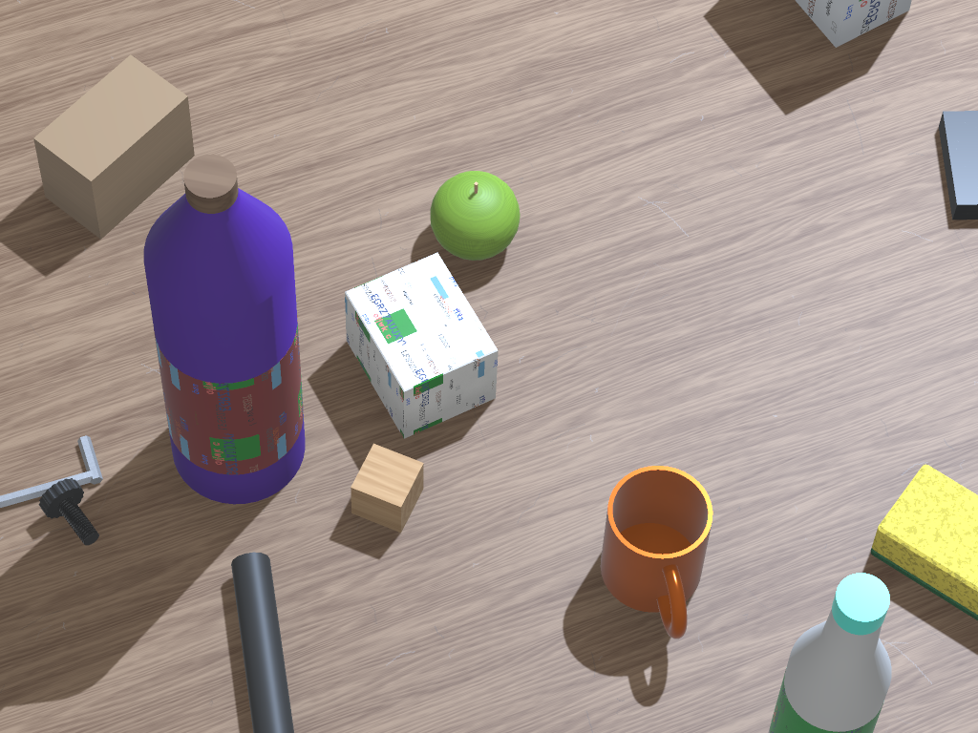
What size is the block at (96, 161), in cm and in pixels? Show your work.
Actual size ≈ 12.0 cm
Edge pixels: (52, 202), (178, 89)
Size in pixels = √((178 − 52)² + (202 − 89)²) = 169 px
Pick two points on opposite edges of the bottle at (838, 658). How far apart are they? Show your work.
Actual size ≈ 5.8 cm
Edge pixels: (793, 646), (891, 673)
Size in pixels = √((891 − 793)² + (673 − 646)²) = 102 px
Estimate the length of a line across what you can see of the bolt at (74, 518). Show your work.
Actual size ≈ 4.6 cm
Edge pixels: (52, 485), (91, 543)
Size in pixels = √((91 − 52)² + (543 − 485)²) = 70 px
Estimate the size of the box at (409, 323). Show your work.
Actual size ≈ 10.6 cm
Edge pixels: (381, 276), (461, 413)
Size in pixels = √((461 − 381)² + (413 − 276)²) = 159 px
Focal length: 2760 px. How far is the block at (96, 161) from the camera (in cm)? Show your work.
Depth = focal length × actual size ÷ size in pixels = 2760 × 12.0 ÷ 169 = 196.0 cm
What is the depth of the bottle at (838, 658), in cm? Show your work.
Depth = focal length × actual size ÷ size in pixels = 2760 × 5.8 ÷ 102 = 156.9 cm
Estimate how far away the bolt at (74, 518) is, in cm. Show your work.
Depth = focal length × actual size ÷ size in pixels = 2760 × 4.6 ÷ 70 = 181.4 cm
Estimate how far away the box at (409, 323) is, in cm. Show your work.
Depth = focal length × actual size ÷ size in pixels = 2760 × 10.6 ÷ 159 = 184.0 cm
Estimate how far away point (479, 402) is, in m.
1.846
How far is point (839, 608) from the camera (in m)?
1.522
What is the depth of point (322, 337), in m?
1.875
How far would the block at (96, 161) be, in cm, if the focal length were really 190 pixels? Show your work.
Depth = focal length × actual size ÷ size in pixels = 190 × 12.0 ÷ 169 = 13.5 cm
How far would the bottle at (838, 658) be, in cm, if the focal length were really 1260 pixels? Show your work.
Depth = focal length × actual size ÷ size in pixels = 1260 × 5.8 ÷ 102 = 71.6 cm
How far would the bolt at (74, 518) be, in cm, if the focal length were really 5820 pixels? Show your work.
Depth = focal length × actual size ÷ size in pixels = 5820 × 4.6 ÷ 70 = 382.5 cm
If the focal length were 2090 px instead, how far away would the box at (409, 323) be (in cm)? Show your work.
Depth = focal length × actual size ÷ size in pixels = 2090 × 10.6 ÷ 159 = 139.3 cm
